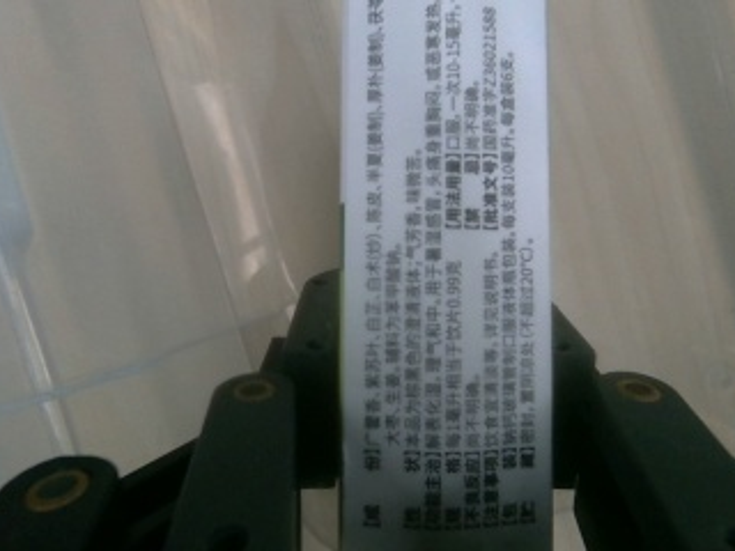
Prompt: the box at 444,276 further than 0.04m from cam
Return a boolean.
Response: true

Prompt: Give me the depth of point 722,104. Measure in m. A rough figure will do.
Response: 0.16m

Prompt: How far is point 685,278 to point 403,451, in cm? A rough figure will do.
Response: 14cm

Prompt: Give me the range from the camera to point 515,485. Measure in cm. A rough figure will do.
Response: 7cm

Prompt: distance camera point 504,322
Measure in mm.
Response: 71mm

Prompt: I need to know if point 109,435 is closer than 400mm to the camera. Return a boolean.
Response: true

